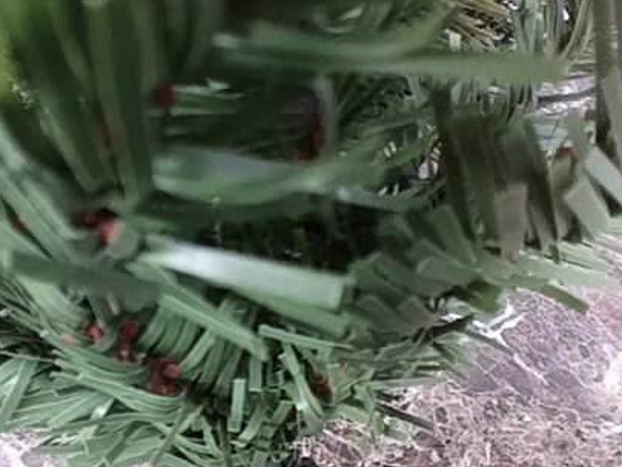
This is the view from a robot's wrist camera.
I'd like the distance from the camera to point (601, 343). Answer in inches. Format: JSON
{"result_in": 12.0}
dist point (223, 206) to point (530, 395)? Answer in inches. Format: JSON
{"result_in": 11.2}
From this vantage point, how far off is point (57, 332)? Answer in inches. Format: JSON
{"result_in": 2.6}
So how far away from us is point (223, 206) in this picture? Answer in inches. Format: JSON
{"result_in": 2.4}
Straight-line distance, point (57, 332) to point (297, 397)? Answer in inches. Format: JSON
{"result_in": 1.5}
How far away from the viewer does point (297, 397) sit? Answer in inches. Format: JSON
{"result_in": 3.2}
Depth of point (221, 268) from the viewer? Answer in inches. Format: JSON
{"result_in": 2.4}
How far is point (208, 394) from me, looking through this camera? Answer in inches. Format: JSON
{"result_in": 3.0}
